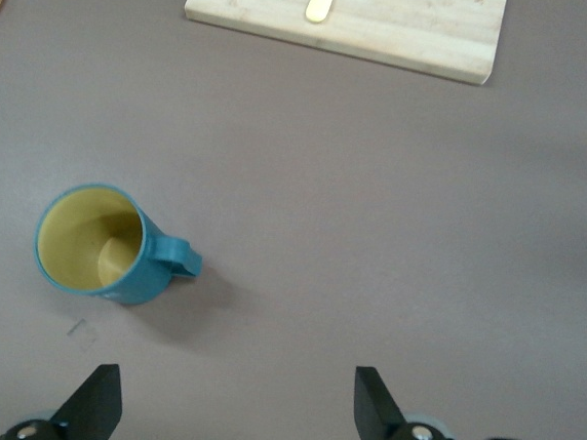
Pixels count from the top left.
Operator: Estimate the gripper-frame move that brings the fingertips to the cutting board seen at <440, 32>. I need it in mm. Number only. Count right and down and forward as positive.
Robot: (194, -254, 268)
Operator: Exercise: find the lateral displacement from the fingertips to the cup seen at <99, 247>. I need it in mm. Number only. Positive means right.
Robot: -142
Operator: Horizontally speaking, is the handle seen at <317, 8> right of the tool tip?
Robot: Yep.
Operator: How far should the fingers shift up or down, in the wrist frame, to be in line with the cup seen at <99, 247>, in mm? Number only. Count down as positive.
Robot: -36
Operator: Range to the cup seen at <99, 247>, in mm? Number only.
Robot: 368
